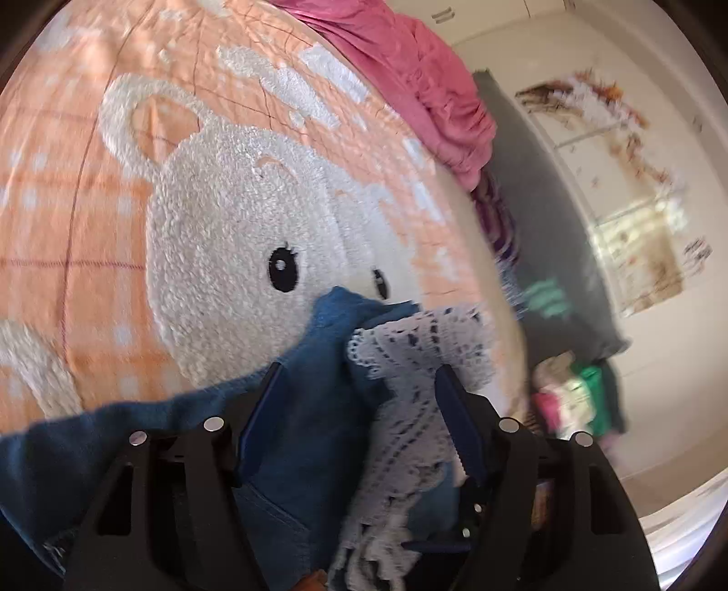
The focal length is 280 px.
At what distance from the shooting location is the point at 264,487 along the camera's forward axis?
87mm

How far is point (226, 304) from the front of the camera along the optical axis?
13.0 cm

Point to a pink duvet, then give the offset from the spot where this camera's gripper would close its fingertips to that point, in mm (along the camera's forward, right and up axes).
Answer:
[409, 77], offset (449, 133, 642)

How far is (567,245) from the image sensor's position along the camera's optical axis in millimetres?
1213

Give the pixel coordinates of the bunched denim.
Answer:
[314,363]

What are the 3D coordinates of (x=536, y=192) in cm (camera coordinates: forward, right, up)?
(131.1, 102.4, 62.5)

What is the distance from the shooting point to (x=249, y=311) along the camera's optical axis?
14.1 cm

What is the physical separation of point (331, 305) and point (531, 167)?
1.77m

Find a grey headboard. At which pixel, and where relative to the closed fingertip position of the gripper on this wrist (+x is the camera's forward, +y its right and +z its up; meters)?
(545,218), offset (1.148, 1.041, 0.492)

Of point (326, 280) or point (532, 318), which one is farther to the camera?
point (532, 318)

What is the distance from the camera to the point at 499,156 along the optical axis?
141.8 cm

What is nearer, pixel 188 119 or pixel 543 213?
pixel 188 119

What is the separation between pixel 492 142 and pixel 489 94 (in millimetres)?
507

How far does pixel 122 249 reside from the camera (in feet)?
0.29

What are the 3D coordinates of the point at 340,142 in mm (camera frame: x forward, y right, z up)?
(289, -24, 184)

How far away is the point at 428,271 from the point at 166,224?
331 mm

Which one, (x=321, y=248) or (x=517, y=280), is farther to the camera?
(x=517, y=280)

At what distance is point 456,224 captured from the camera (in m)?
0.66

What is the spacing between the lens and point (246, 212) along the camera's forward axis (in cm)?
15.8

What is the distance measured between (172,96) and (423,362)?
22.3 centimetres
